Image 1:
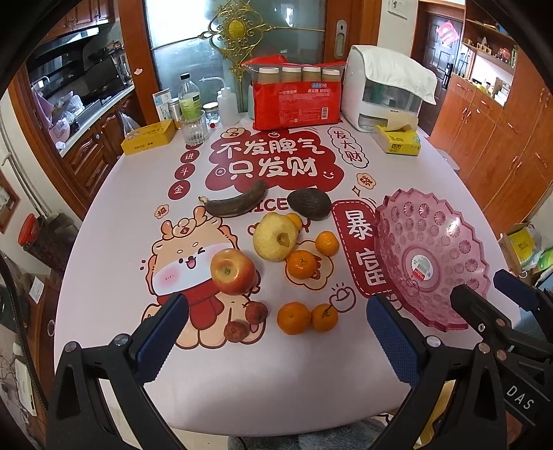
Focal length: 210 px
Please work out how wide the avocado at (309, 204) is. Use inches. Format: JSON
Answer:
{"estimate_in": 3.1}
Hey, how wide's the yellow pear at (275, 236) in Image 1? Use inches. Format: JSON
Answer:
{"estimate_in": 2.5}
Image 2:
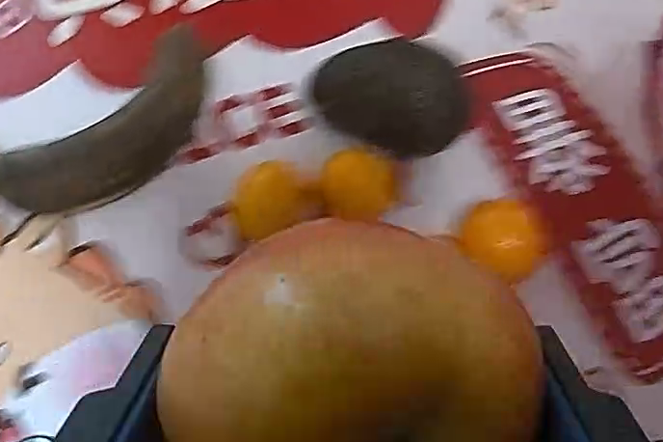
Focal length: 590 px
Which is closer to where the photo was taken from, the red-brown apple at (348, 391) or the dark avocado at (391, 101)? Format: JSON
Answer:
{"estimate": "red-brown apple"}
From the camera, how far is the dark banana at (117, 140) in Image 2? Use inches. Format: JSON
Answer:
{"estimate_in": 9.6}
